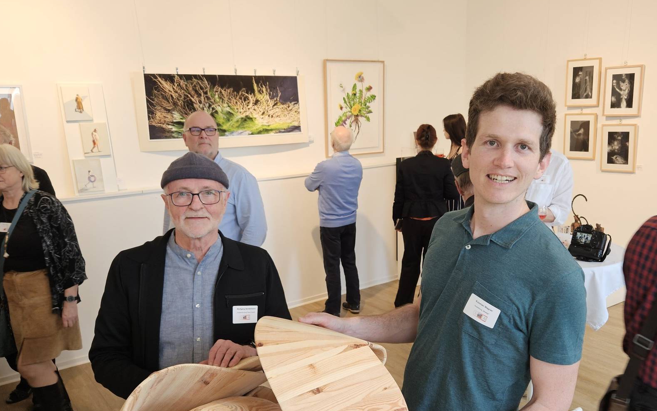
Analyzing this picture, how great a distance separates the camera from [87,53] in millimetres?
3736

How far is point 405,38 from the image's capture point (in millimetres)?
5257

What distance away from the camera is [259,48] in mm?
4398

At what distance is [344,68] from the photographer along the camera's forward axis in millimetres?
4857

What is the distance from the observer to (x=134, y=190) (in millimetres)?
3957

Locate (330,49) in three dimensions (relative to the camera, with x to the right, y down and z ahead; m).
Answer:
(0.03, -1.58, 4.79)

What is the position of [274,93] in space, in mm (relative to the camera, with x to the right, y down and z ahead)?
(-510, -1064, 4509)

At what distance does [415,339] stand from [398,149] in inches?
168

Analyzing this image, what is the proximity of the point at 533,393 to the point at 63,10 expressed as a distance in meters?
4.02

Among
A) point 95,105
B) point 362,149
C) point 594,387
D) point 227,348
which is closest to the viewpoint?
point 227,348

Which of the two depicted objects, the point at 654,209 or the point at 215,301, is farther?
the point at 654,209

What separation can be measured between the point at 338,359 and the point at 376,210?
4405mm

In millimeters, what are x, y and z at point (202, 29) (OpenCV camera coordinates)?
(-1073, -1509, 4118)

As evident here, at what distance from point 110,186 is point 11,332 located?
1.39 metres

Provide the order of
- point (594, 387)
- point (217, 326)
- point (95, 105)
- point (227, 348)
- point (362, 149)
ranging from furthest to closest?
point (362, 149)
point (95, 105)
point (594, 387)
point (217, 326)
point (227, 348)

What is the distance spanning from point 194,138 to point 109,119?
1.22 meters

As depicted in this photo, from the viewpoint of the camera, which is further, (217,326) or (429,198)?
(429,198)

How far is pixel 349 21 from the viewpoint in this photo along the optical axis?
16.0 ft

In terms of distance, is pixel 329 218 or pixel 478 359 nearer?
pixel 478 359

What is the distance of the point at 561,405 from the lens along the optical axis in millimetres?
978

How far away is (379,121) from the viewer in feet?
17.0

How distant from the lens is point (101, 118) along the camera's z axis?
12.5ft

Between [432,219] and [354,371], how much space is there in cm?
343
